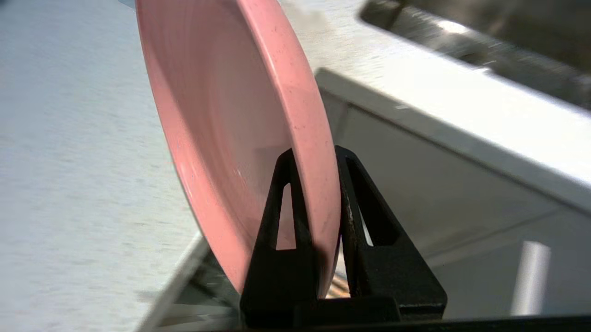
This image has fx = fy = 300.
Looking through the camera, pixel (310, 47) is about 38.9 centimetres away.
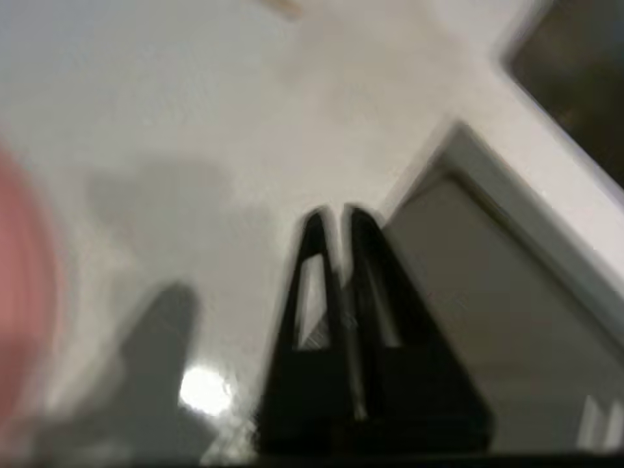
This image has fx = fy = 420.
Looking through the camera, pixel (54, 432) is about 18.4 centimetres away.
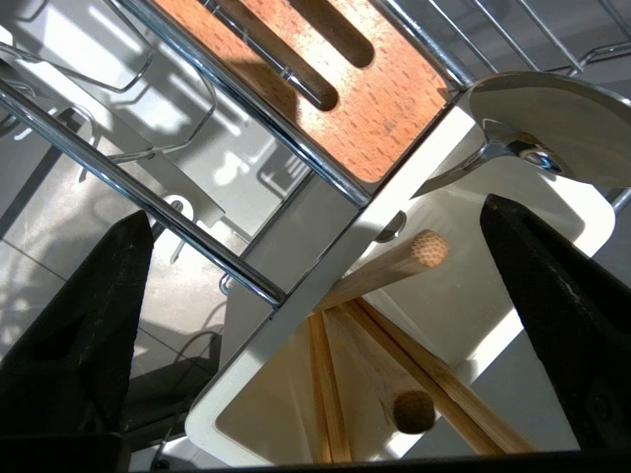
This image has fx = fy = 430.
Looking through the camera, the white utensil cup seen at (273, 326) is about 14.8 centimetres away.
